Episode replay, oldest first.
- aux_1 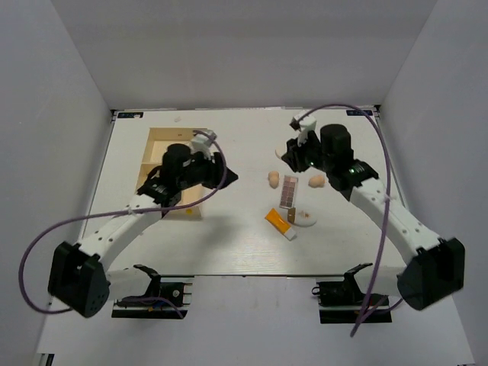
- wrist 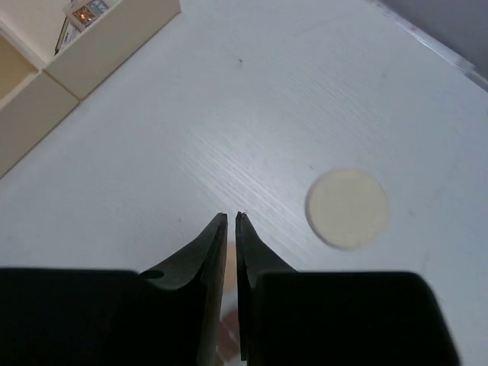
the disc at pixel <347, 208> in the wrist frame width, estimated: 10 cm
